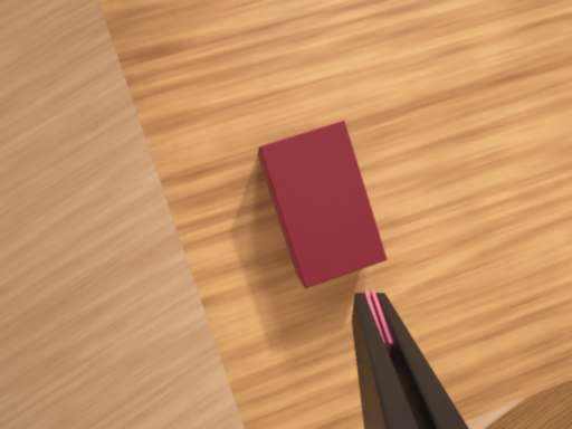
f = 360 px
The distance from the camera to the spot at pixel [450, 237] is 251 mm.
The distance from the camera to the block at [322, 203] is 202 mm.
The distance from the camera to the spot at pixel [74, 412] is 229 mm.
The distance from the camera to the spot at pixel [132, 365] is 232 mm.
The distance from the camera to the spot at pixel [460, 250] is 252 mm.
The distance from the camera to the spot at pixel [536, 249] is 257 mm.
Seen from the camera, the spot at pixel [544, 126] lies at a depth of 255 mm.
